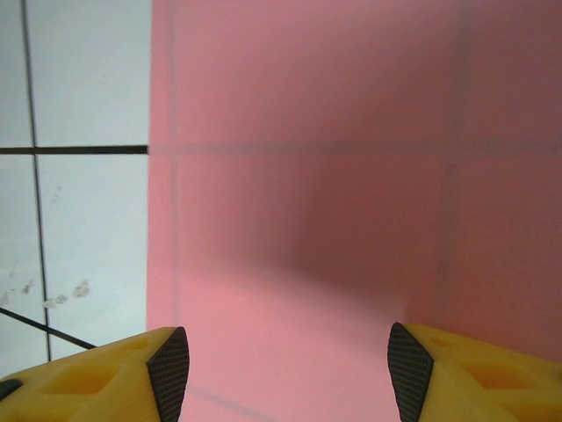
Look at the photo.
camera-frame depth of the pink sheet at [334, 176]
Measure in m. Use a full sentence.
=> The pink sheet at [334, 176] appears at a camera distance of 0.107 m.
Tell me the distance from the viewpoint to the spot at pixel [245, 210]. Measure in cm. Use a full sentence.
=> From the lens, the spot at pixel [245, 210] is about 12.4 cm away.
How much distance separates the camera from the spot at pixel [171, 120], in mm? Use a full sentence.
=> From where the picture was taken, the spot at pixel [171, 120] is about 135 mm away.
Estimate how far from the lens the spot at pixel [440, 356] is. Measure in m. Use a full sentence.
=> The spot at pixel [440, 356] has a depth from the camera of 0.070 m.
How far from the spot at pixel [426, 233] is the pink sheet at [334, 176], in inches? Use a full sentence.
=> The distance of the pink sheet at [334, 176] from the spot at pixel [426, 233] is about 1.2 in.
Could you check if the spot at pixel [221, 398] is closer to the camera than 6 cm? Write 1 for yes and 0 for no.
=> 0
